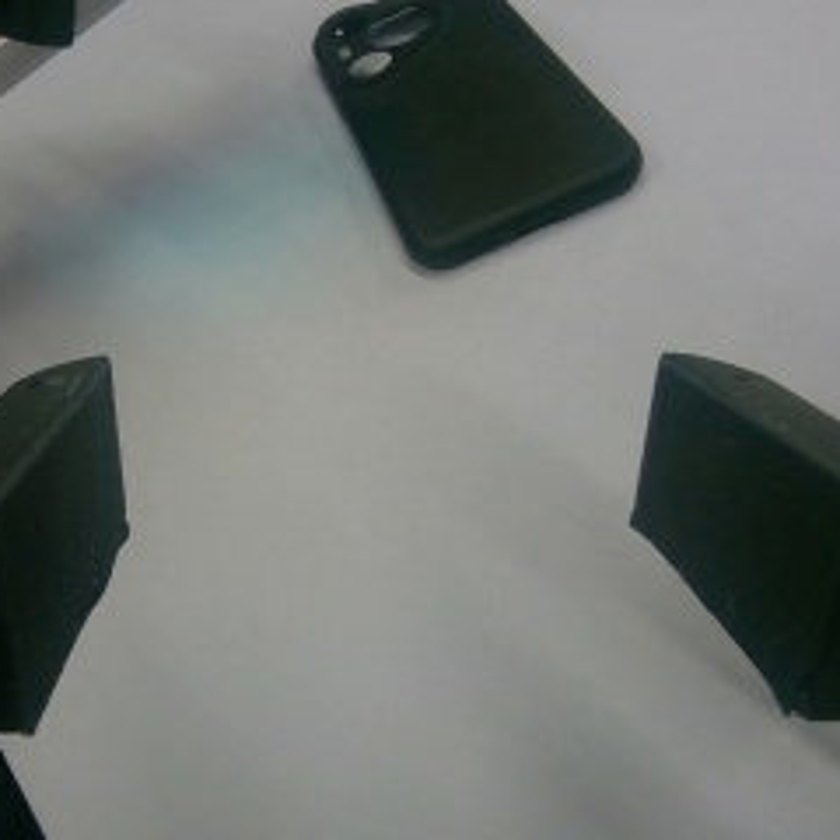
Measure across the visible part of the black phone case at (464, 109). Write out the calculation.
Physical span ≈ 7.5 cm
Edges: (366, 158), (561, 63)
Apparent span = √((561 − 366)² + (158 − 63)²) = 217 px
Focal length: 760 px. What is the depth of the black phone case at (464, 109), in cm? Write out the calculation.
Distance = focal length × physical span ÷ apparent span = 760 × 7.5 ÷ 217 = 26.3 cm
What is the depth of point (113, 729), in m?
0.19
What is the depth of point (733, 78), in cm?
24.5
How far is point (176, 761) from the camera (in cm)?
18.4
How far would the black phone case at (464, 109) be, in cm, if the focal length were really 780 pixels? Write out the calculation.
Distance = focal length × physical span ÷ apparent span = 780 × 7.5 ÷ 217 = 27.0 cm
